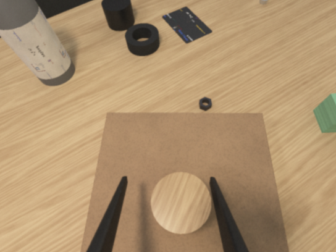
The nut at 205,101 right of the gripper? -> yes
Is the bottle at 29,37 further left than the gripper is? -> yes
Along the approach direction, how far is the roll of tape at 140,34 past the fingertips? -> Still 26.8 centimeters.
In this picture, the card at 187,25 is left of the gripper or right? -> Should be right.
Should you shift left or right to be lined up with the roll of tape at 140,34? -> I'm going with left.
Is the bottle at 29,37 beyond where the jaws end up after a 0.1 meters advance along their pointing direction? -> yes
